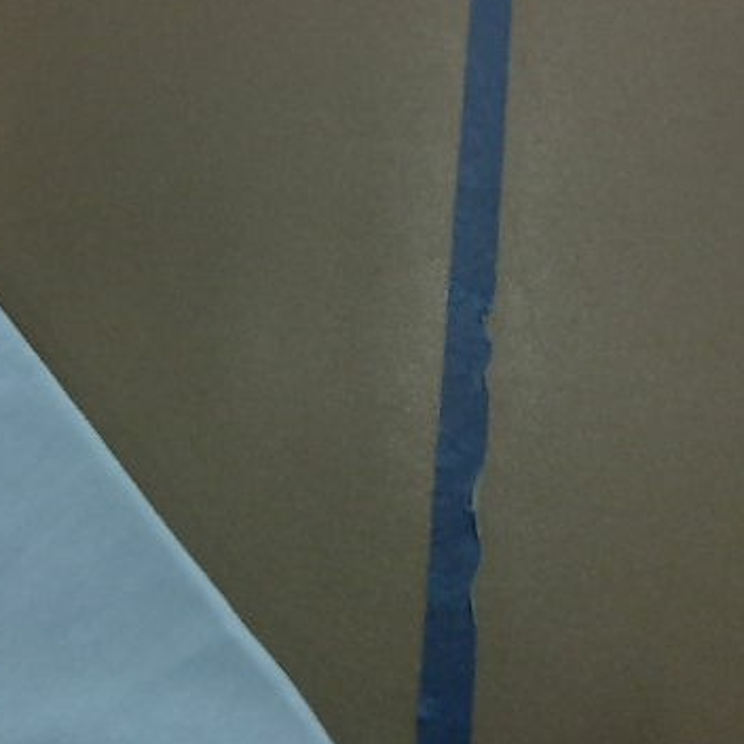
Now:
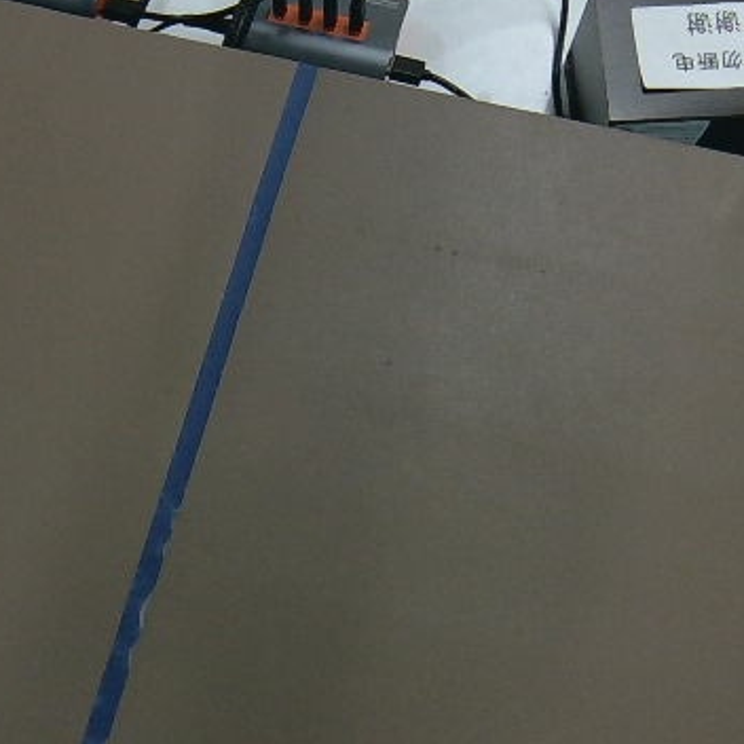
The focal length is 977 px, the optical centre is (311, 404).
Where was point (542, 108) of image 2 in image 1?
out of view
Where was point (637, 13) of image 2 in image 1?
out of view
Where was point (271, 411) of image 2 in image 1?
[618, 112]
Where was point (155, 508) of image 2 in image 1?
[443, 304]
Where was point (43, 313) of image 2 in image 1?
[149, 7]
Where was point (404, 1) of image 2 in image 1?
out of view
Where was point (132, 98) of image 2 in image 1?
out of view
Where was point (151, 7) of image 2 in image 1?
out of view
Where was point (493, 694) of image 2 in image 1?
out of view
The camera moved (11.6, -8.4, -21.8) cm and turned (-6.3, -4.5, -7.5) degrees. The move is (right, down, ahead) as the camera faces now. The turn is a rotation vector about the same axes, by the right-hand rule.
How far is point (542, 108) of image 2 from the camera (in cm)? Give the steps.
Match in image 1: out of view, so can't triangulate
Depth by eye ≈ 57.4 cm
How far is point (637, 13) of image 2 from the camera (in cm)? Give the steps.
Match in image 1: out of view, so can't triangulate
Depth by eye ≈ 51.2 cm
